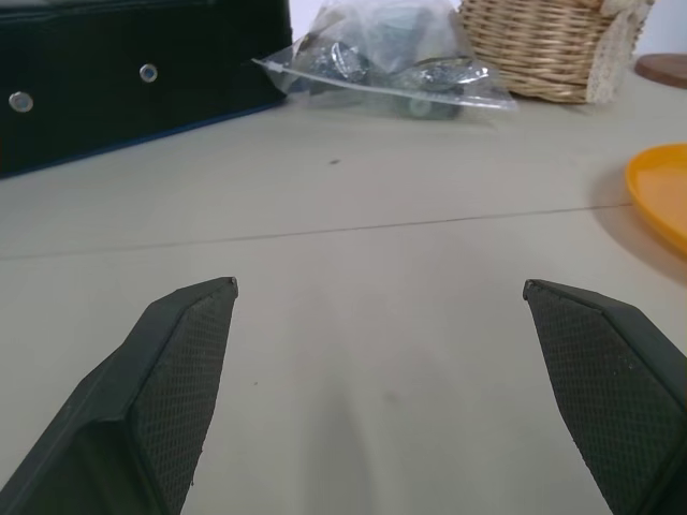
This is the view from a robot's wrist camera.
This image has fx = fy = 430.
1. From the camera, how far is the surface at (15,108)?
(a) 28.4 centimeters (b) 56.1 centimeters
(a) 28.4 centimeters
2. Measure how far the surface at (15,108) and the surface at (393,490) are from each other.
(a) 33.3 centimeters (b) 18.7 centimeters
(a) 33.3 centimeters
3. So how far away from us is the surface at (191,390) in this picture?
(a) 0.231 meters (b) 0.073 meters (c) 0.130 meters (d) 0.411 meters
(b) 0.073 meters
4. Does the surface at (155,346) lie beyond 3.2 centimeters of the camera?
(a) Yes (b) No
(a) Yes
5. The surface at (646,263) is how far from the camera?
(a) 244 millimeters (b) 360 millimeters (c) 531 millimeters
(a) 244 millimeters
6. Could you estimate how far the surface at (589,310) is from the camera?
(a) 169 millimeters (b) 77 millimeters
(b) 77 millimeters
